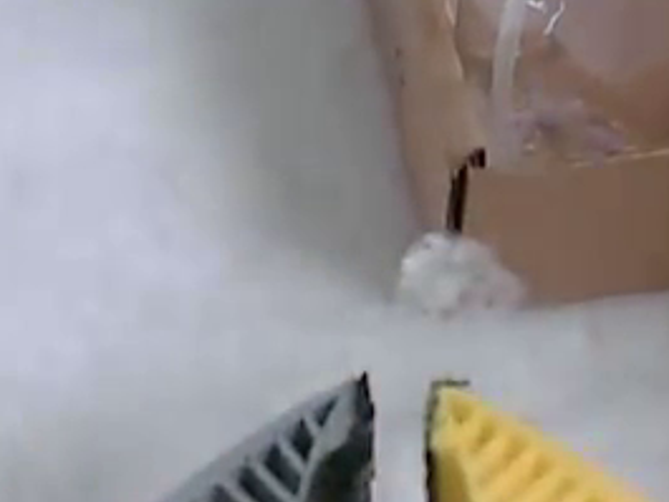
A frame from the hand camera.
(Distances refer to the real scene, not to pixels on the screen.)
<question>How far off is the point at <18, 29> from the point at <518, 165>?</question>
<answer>124mm</answer>
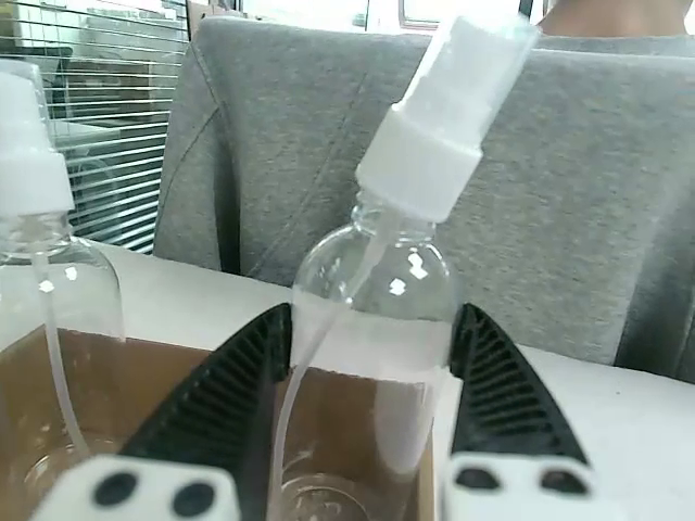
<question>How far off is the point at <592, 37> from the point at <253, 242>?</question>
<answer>293mm</answer>
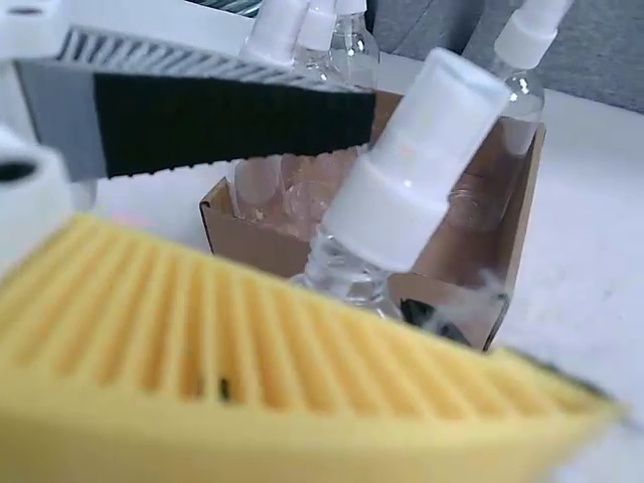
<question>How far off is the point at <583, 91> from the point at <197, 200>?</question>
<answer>326mm</answer>
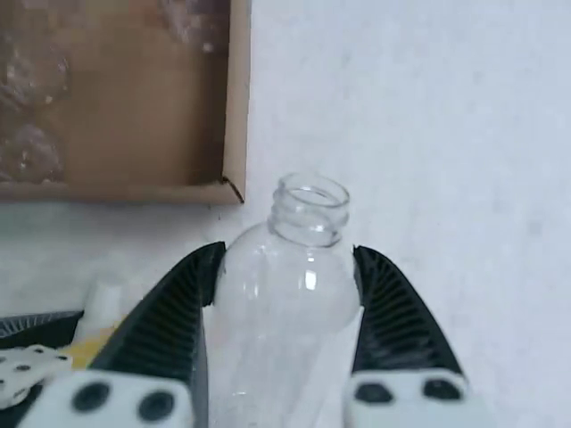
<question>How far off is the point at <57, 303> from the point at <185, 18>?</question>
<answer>182mm</answer>
